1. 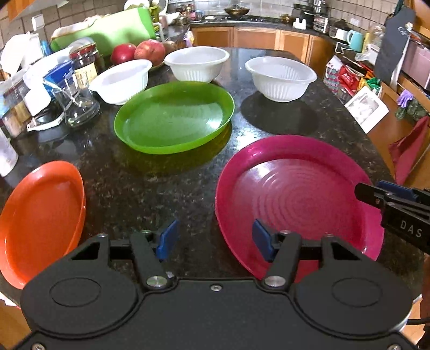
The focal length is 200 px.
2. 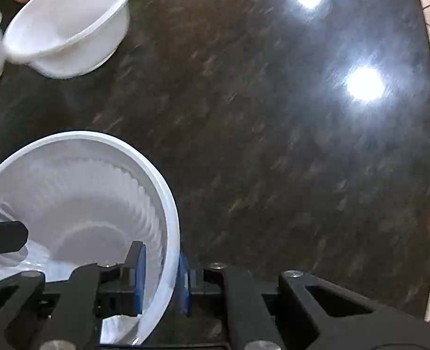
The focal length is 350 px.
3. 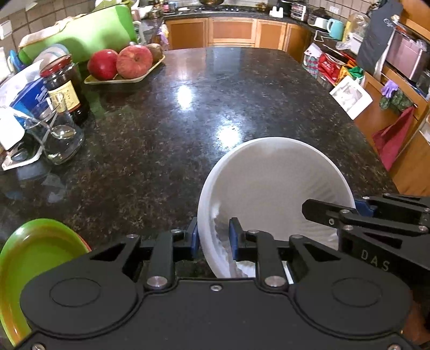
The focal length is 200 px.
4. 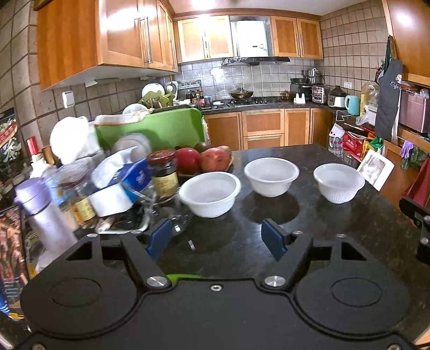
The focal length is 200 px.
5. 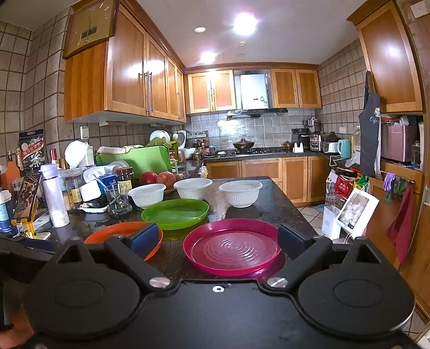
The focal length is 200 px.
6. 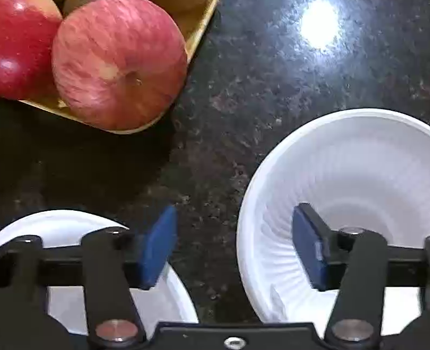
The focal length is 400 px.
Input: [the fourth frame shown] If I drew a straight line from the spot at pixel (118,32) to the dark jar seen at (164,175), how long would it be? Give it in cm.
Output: They're about 73.1 centimetres apart.
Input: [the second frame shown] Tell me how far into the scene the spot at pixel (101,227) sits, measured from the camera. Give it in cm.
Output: Close to 18.3 centimetres.
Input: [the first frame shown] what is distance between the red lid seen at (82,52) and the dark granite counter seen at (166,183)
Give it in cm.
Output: ~32.3 centimetres
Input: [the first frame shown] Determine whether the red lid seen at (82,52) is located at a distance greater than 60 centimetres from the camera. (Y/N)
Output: N.
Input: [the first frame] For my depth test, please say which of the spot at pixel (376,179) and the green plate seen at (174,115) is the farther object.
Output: the green plate seen at (174,115)
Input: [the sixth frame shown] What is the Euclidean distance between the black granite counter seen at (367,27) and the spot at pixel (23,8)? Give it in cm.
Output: ~22.9 centimetres
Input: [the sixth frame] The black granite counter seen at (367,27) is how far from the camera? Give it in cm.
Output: Roughly 25.7 centimetres.
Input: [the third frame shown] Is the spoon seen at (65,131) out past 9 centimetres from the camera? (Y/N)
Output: Y.
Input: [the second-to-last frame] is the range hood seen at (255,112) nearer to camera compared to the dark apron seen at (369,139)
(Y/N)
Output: N.
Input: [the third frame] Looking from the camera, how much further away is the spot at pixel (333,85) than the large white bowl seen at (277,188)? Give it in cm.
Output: The gap is 138.1 centimetres.
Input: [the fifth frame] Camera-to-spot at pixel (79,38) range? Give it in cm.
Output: Somewhere near 71.4 centimetres.
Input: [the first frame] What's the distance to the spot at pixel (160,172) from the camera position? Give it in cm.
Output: Roughly 21.7 centimetres from the viewpoint.
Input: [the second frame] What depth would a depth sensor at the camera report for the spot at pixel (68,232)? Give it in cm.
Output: Looks like 18.5 centimetres.
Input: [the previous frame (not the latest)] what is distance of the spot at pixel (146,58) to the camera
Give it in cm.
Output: 127.4 centimetres or so.
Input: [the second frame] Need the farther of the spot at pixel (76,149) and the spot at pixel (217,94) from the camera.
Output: Probably the spot at pixel (217,94).
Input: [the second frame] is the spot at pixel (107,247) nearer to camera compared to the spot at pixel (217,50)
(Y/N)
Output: Y.
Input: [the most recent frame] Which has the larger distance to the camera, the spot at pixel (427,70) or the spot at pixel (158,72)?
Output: The spot at pixel (427,70) is deeper.
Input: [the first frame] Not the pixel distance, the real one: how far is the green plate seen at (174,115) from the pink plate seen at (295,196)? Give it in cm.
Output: It comes to 20.1 centimetres.
